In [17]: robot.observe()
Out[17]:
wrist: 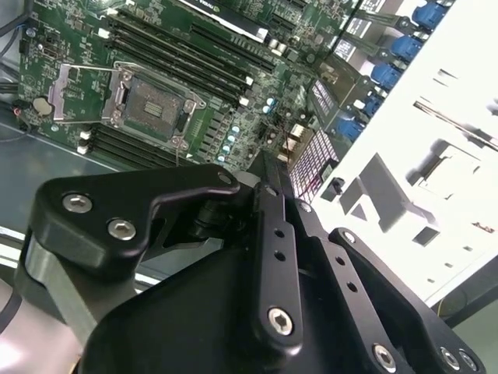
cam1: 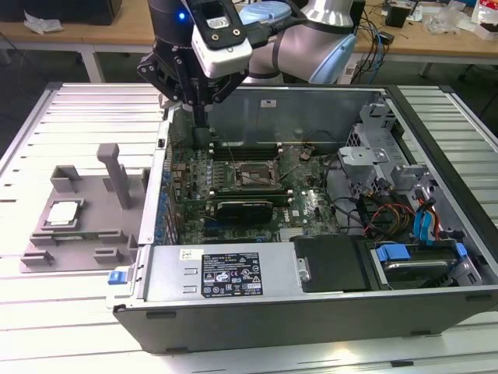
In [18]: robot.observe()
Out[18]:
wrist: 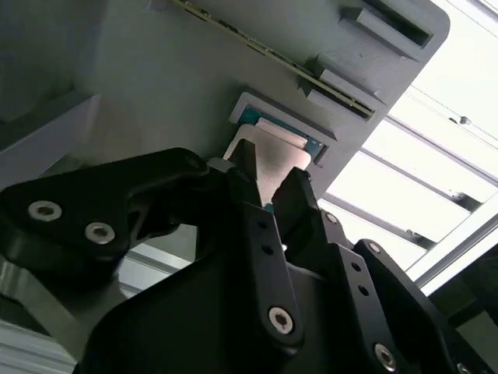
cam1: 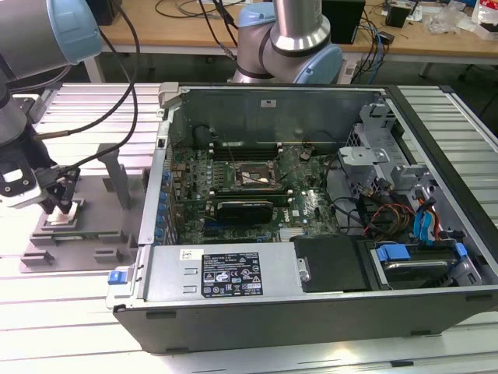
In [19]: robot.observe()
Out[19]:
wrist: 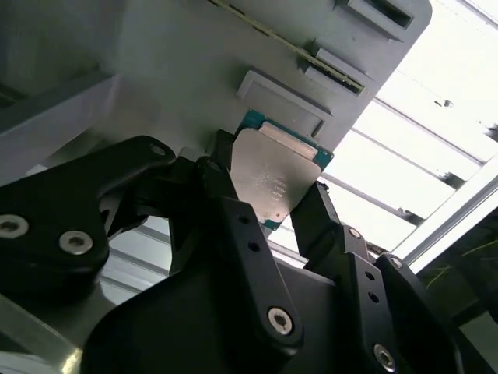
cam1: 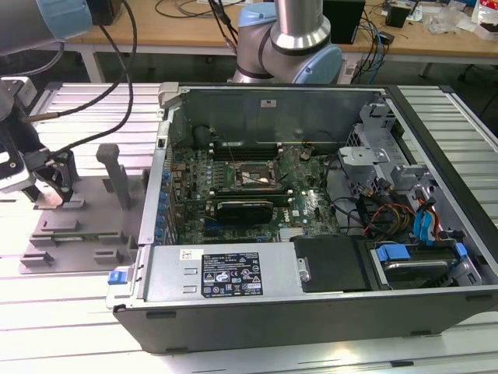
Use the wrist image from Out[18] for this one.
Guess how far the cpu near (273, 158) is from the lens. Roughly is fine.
About 17 cm
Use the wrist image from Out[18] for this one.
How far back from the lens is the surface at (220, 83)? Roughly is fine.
About 16 cm
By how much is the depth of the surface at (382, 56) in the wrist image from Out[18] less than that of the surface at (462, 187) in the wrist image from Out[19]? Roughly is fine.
7 cm
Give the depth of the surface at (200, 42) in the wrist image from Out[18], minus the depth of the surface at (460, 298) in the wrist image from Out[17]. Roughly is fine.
-154 cm
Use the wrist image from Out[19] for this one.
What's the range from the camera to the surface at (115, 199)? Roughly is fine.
About 9 cm
